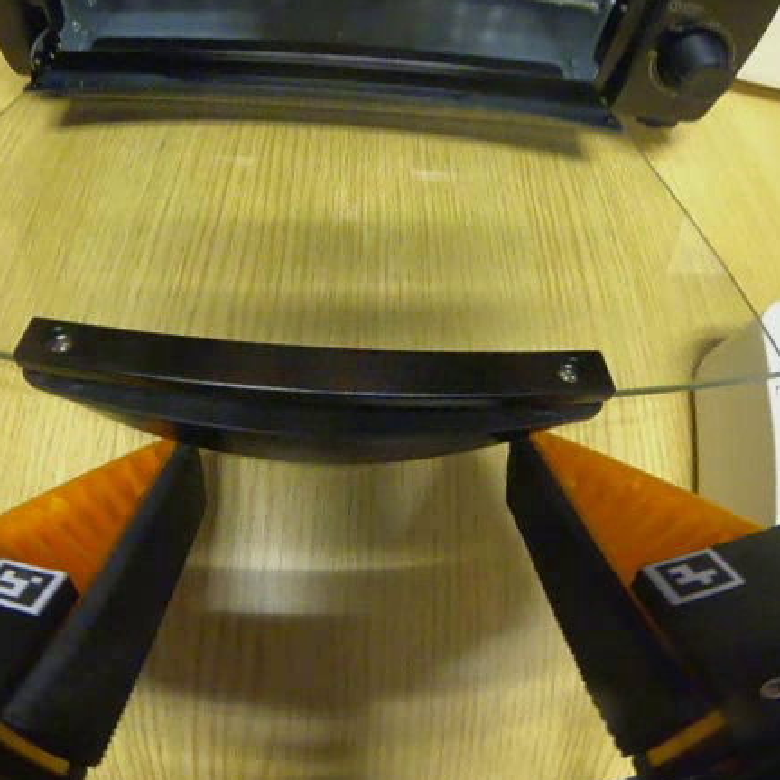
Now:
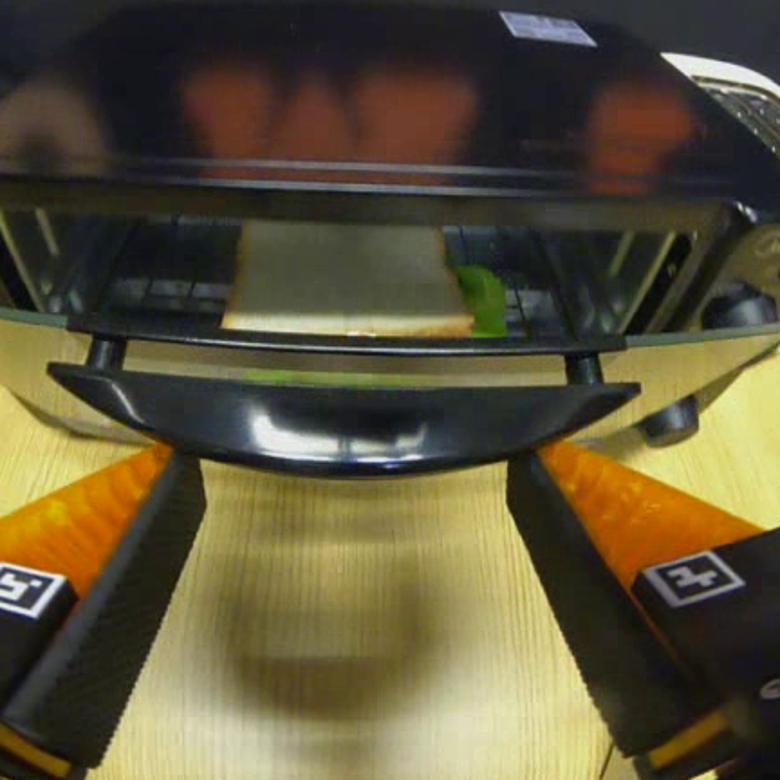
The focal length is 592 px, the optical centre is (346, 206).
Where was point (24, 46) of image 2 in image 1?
out of view
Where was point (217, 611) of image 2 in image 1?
[184, 282]
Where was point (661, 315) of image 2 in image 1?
out of view
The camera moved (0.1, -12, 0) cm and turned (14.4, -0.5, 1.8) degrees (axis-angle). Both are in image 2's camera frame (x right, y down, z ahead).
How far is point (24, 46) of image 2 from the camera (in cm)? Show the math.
Match in image 1: out of view, so can't triangulate
Depth by eye ~ 65.4 cm
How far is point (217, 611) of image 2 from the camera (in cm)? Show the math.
Match in image 1: (184, 282)
Lens distortion: too large to triangulate
Depth by eye ~ 19.8 cm
